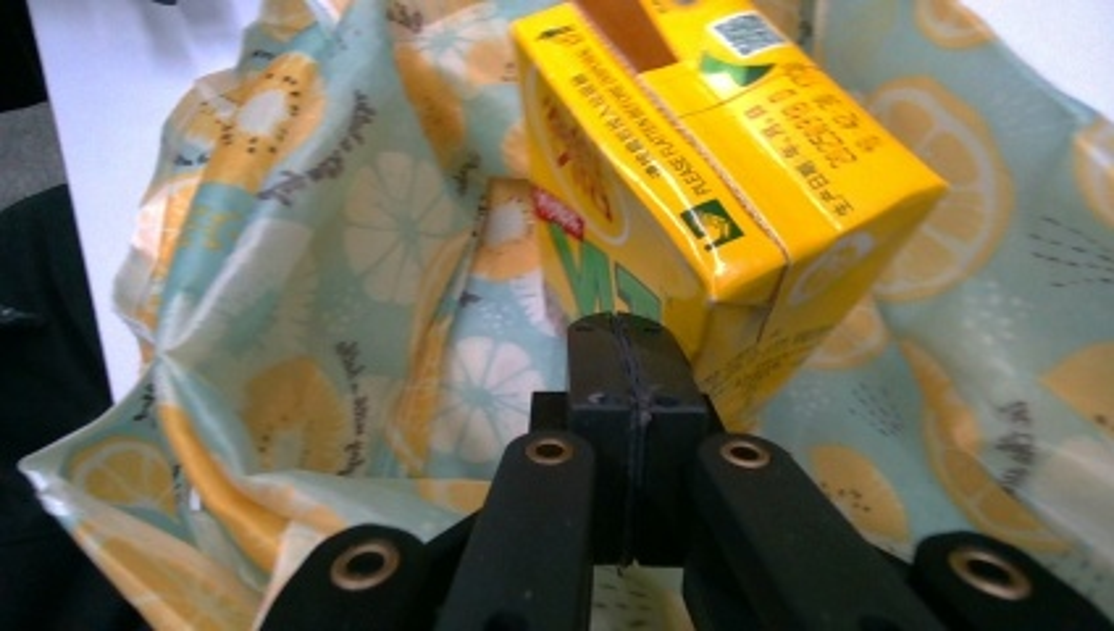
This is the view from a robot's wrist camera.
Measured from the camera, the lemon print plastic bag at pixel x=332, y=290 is 5.4 inches away.
